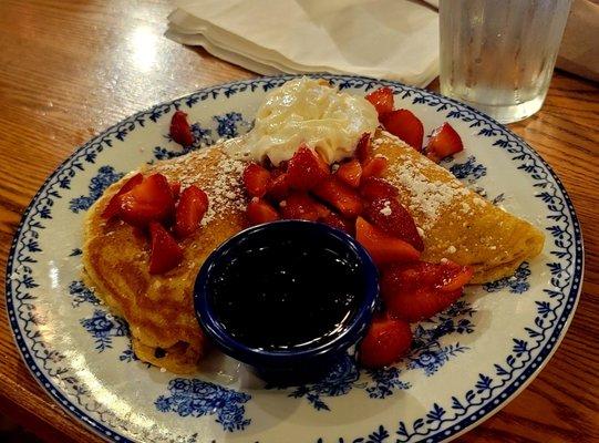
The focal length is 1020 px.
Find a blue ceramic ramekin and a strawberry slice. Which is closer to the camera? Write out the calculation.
Blue ceramic ramekin: at (302, 356), depth ≈ 38.4 cm
Strawberry slice: at (422, 288), depth ≈ 43.5 cm
Compare the depths: 38.4 < 43.5
Answer: blue ceramic ramekin
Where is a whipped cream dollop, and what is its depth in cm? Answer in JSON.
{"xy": [309, 122], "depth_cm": 49.4}
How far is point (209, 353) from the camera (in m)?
0.439
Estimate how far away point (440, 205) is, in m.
0.464
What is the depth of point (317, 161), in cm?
47.0
